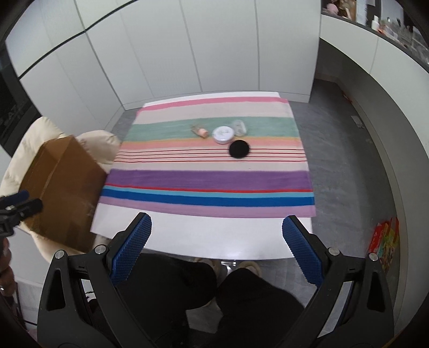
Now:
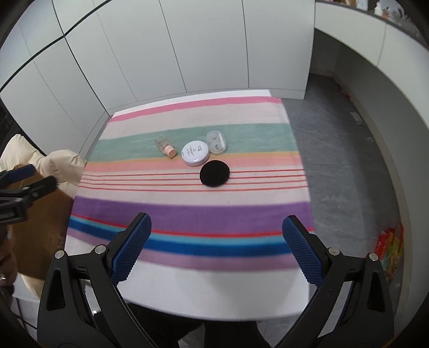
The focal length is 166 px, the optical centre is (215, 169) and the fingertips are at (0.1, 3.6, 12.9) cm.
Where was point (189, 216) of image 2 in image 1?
[220, 178]
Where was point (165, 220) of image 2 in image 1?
[200, 181]
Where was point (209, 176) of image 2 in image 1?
[236, 151]
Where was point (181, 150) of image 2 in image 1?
[212, 132]
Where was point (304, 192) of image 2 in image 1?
[305, 164]
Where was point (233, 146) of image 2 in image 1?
[252, 131]
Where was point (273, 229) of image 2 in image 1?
[284, 187]
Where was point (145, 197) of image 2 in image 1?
[183, 166]
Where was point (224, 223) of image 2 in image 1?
[246, 183]
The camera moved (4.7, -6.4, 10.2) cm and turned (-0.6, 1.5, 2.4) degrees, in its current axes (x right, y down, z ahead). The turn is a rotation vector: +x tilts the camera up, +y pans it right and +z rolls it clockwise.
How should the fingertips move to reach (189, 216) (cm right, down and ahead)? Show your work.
Same point in image 1: (220, 178)
Lens distortion: small
With the camera's turn undone = (220, 178) rotated by (0.6, -1.5, -2.4) degrees = (216, 176)
Parallax in y = 176 - 216 = -40 px
Pixels from centre = 176 - 169 = 7 px
Depth = (focal length * move down - pixels from centre * move ahead) / parallax = (166 * (-6.4) - 7 * 10.2) / (-40) = (-1062.4 - 71.4) / (-40) = -1133.8 / (-40) = 28.3 cm
Right of the camera: about -4.7 cm
Down from the camera: about 8.3 cm
Offset = (right, down, depth) - fingertips = (-4.7, 8.3, 28.3) - (0.1, 3.6, 12.9) = (-4.8, 4.7, 15.4) cm
Between the fingers? no
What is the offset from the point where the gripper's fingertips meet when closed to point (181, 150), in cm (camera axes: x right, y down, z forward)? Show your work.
Same point in image 1: (212, 132)
Lens distortion: small
With the camera's turn undone = (212, 132) rotated by (0.6, -1.5, -2.4) degrees = (206, 130)
Parallax in x = 206 - 181 = 25 px
Pixels from centre = 206 - 215 = -9 px
Depth = (focal length * move right - pixels from centre * move ahead) / parallax = (166 * 4.7 - (-9) * 10.2) / 25 = (780.2 - (-91.8)) / 25 = 872 / 25 = 34.9 cm
Right of the camera: about -7.3 cm
Down from the camera: about -4.2 cm
Offset = (right, down, depth) - fingertips = (-7.3, -4.2, 34.9) - (0.1, 3.6, 12.9) = (-7.4, -7.8, 22.0) cm
Between the fingers? no
